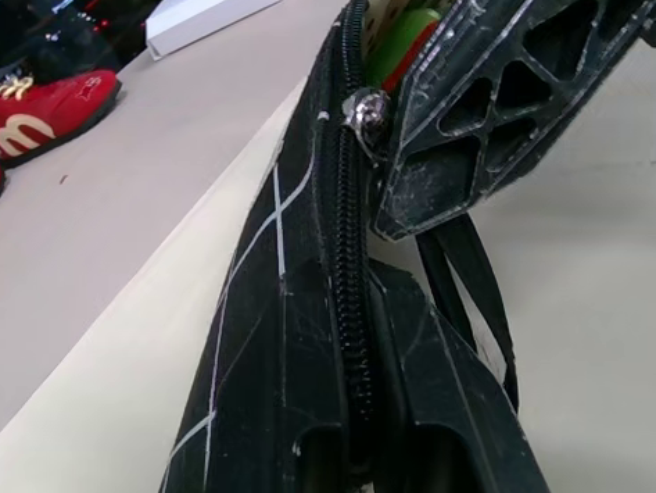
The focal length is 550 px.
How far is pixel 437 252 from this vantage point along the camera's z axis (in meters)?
0.117

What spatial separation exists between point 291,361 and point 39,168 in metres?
0.531

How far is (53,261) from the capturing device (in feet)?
1.100

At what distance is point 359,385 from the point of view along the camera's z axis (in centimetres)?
7.0

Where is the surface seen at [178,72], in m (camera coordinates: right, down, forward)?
(-0.148, -0.172, 0.536)

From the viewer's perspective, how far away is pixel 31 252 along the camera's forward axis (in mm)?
367

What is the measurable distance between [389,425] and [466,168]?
0.167 ft

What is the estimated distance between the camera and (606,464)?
12.2 cm

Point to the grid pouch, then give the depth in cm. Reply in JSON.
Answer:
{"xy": [280, 336], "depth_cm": 6.6}

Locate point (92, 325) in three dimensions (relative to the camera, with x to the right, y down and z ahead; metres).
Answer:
(-0.113, 0.038, 0.257)

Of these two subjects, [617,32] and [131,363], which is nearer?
[617,32]

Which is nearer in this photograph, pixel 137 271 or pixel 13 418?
pixel 13 418

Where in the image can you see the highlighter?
[407, 36]

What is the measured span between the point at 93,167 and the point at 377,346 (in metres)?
0.428

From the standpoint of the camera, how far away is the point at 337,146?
97 mm

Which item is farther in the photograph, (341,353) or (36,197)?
(36,197)

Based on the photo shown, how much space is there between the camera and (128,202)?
1.147 ft

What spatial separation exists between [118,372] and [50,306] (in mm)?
100

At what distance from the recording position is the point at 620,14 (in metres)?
0.090
